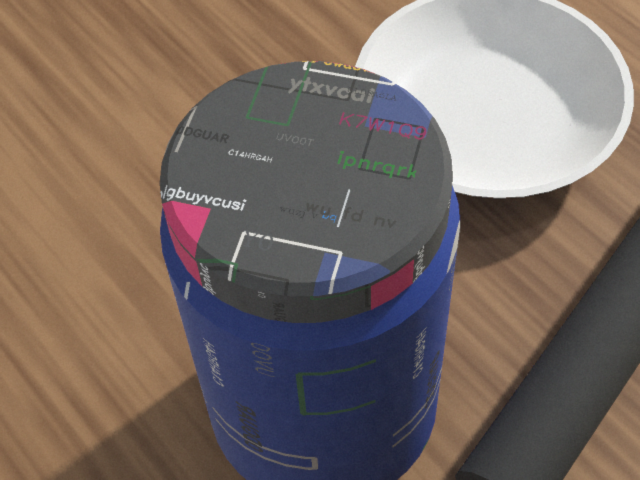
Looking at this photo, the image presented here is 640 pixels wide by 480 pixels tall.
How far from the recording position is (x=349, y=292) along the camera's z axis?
0.722 ft

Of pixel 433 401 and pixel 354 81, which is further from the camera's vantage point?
pixel 433 401

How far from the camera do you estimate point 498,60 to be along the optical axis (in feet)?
1.330

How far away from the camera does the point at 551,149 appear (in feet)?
1.251

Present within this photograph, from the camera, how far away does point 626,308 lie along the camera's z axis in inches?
12.65

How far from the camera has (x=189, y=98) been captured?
1.331 ft

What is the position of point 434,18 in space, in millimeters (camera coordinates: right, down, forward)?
(43, -82, 406)

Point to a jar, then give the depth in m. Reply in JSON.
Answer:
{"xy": [313, 268], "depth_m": 0.220}

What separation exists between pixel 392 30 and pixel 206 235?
0.643 feet

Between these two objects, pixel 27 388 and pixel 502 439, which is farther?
pixel 27 388

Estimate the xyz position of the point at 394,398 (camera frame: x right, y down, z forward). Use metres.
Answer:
(0.018, 0.039, 0.266)

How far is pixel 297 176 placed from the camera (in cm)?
23.3

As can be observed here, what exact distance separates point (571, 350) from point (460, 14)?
150mm

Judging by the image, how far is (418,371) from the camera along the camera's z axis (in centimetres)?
26.5

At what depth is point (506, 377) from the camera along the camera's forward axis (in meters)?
0.338

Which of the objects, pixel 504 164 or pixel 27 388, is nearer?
pixel 27 388

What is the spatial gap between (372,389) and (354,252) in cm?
4.6

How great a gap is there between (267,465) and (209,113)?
10.3 centimetres
